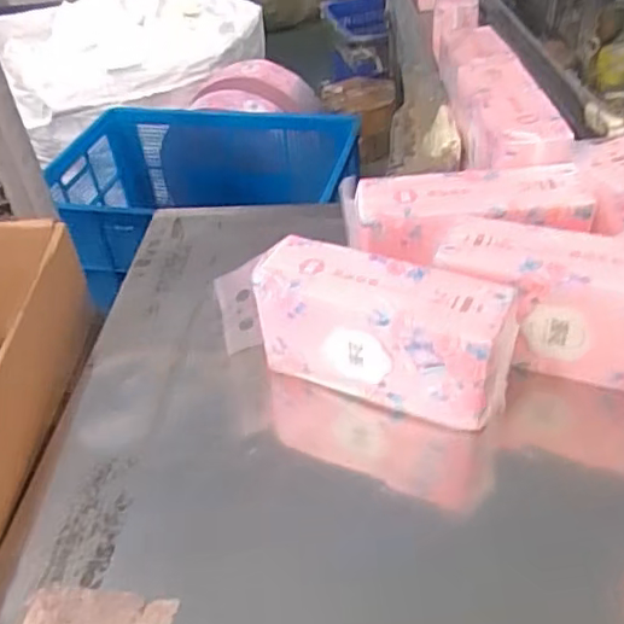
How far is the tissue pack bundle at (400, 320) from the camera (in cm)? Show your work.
Edge pixels: (253, 292), (512, 357)
Physical size: about 28.3 cm
Size in pixels = sqrt((512 - 253)^2 + (357 - 292)^2) = 267 px
Focal length: about 710 px
Depth = focal length * physical size / size in pixels = 710 * 28.3 / 267 = 75.3 cm
